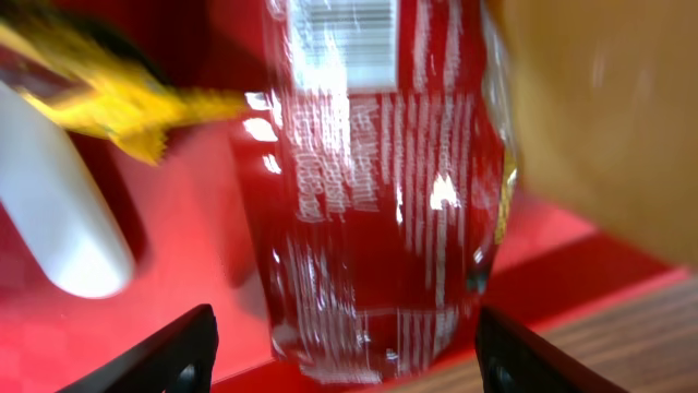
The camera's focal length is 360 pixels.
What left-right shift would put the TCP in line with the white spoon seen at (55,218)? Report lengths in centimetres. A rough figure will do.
7 left
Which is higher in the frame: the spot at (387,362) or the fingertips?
the fingertips
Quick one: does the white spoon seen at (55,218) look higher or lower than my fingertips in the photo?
higher
